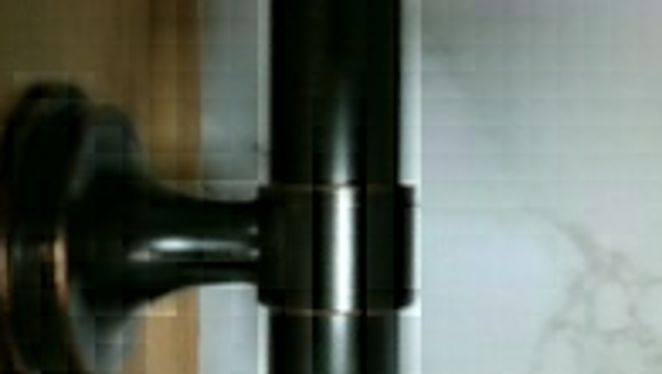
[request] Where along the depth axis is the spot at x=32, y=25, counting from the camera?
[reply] 6.4 in.
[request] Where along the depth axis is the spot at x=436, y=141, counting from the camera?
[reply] 9.9 in.
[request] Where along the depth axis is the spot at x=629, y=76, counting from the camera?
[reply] 9.6 in.
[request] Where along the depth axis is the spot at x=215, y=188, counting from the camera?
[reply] 10.0 in.
